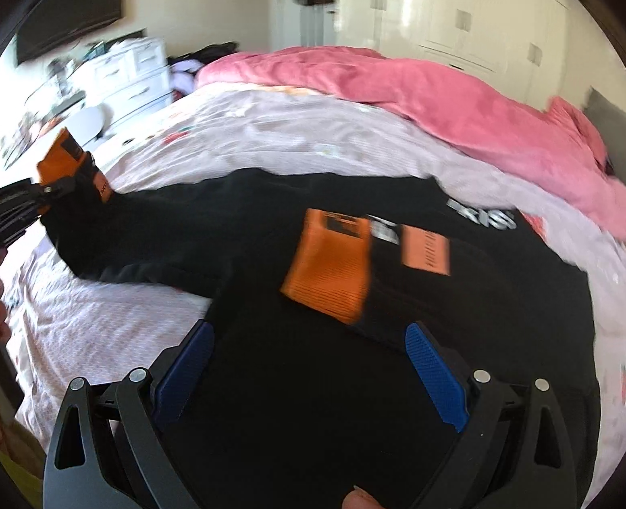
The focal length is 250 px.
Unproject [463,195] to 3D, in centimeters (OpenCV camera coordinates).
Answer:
(19.6, -7.7, 27.3)

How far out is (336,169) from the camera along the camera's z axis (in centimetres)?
27.8

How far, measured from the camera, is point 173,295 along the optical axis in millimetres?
173

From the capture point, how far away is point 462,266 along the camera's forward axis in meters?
0.19

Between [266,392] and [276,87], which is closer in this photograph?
[266,392]

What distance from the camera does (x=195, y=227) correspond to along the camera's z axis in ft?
0.68

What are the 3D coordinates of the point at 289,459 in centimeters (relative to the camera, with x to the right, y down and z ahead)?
(-1.2, 10.9, 9.8)

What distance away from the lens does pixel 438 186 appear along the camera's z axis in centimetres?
25.7

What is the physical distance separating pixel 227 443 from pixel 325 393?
64mm

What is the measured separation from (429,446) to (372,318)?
0.312 ft

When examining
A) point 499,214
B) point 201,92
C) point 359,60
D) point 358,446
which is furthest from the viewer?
point 201,92

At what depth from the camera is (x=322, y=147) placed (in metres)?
0.31

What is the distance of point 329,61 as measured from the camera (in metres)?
0.54

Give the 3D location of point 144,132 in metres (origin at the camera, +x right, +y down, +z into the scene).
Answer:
(-0.384, -0.280, 0.419)

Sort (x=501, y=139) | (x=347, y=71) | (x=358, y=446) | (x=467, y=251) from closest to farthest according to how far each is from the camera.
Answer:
(x=358, y=446), (x=467, y=251), (x=501, y=139), (x=347, y=71)

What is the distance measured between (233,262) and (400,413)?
155 mm

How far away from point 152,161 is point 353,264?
334 mm

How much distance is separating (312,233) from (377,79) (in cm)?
47.7

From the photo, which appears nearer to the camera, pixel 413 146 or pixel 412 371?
pixel 412 371

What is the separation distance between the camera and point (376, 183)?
0.25 metres

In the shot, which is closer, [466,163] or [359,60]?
[466,163]

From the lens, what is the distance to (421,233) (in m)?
0.21

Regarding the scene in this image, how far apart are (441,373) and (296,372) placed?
0.09 meters
